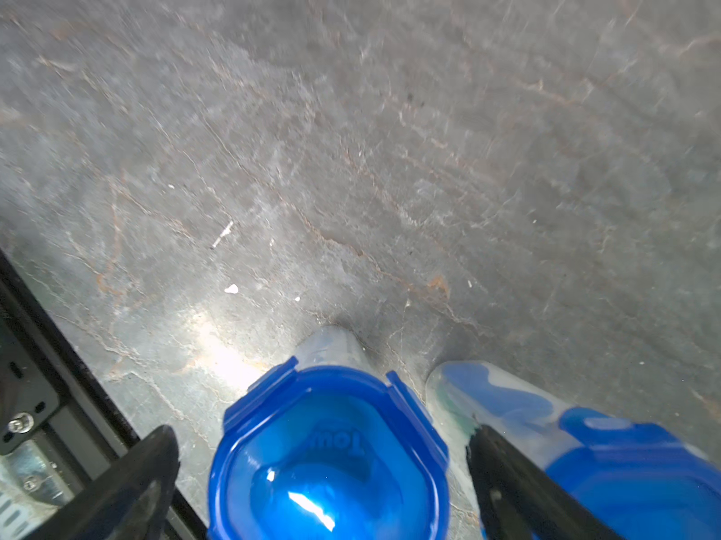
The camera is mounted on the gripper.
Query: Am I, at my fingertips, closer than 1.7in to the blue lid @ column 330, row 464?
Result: yes
